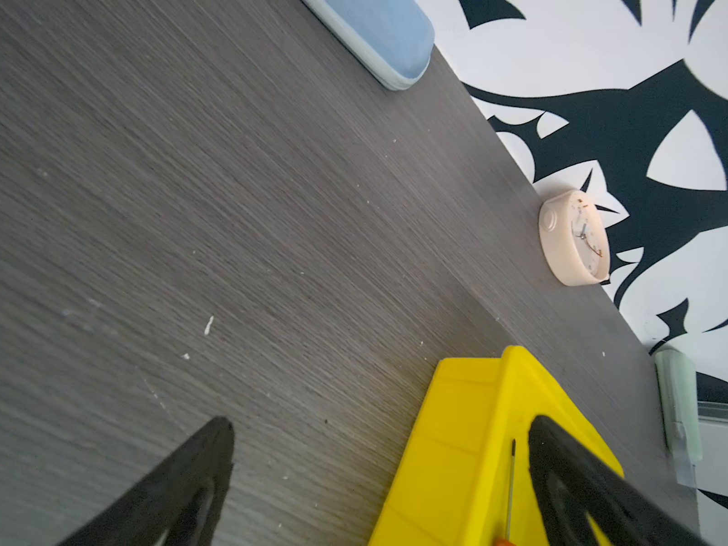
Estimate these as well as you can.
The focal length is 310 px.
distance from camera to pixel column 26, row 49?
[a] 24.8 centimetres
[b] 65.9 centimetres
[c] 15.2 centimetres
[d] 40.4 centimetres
c
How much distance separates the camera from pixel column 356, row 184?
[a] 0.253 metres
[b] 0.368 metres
a
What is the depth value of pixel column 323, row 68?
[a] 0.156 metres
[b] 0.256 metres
b
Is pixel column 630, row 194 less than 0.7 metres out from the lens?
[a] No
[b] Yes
b
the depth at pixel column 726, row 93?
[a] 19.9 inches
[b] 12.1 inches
b
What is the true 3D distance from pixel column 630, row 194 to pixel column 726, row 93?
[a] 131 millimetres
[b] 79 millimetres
a
